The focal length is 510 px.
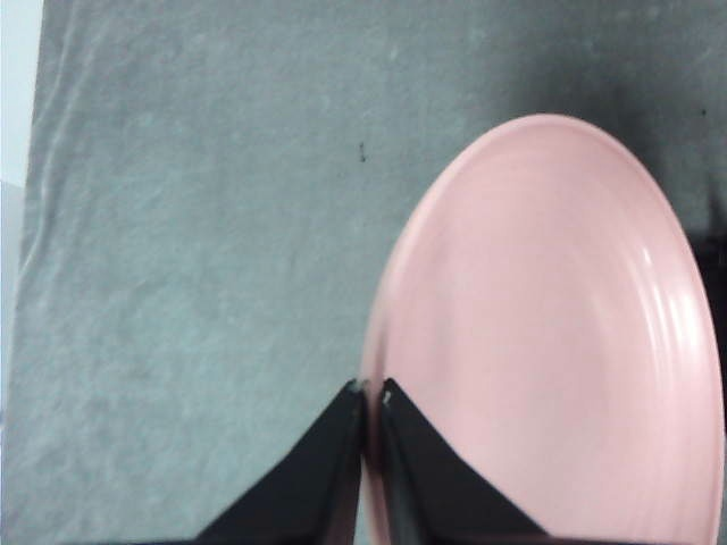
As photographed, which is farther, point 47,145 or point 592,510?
point 47,145

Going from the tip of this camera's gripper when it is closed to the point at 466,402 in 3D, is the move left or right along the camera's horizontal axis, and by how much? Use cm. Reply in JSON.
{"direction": "right", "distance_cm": 2.9}

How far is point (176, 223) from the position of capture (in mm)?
456

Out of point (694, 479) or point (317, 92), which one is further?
point (317, 92)

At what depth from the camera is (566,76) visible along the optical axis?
14.61 inches

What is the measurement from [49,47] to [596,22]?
1.765 feet

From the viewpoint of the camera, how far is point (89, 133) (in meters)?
0.508

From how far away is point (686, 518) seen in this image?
20.4 centimetres

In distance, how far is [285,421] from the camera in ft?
1.288

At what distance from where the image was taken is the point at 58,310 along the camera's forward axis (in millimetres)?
481

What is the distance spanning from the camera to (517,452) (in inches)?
6.85

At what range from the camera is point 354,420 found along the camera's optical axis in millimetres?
101

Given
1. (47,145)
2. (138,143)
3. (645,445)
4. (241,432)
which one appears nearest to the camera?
(645,445)

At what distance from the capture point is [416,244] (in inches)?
5.84

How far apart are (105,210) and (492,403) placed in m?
0.438

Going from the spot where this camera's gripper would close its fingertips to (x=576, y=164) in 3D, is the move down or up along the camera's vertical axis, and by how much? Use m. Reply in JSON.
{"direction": "up", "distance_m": 0.069}

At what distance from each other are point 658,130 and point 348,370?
0.271m

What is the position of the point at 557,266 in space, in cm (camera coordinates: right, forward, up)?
(6.9, 19.3, 0.3)

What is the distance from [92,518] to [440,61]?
46.9 centimetres

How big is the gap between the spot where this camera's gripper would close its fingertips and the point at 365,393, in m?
0.007

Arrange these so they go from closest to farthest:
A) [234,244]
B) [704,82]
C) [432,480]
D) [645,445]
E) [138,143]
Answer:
[432,480] → [645,445] → [704,82] → [234,244] → [138,143]

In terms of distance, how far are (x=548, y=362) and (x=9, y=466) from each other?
505 millimetres

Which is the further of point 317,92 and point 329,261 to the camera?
point 317,92

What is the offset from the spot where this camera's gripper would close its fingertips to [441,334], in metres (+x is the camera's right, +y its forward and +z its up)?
(0.020, 0.037, 0.011)

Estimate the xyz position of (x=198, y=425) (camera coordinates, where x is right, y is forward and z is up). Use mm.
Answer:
(-140, 416, -122)

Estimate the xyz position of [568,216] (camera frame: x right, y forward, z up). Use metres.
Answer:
(0.073, 0.193, 0.021)

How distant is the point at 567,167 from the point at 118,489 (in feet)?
1.407
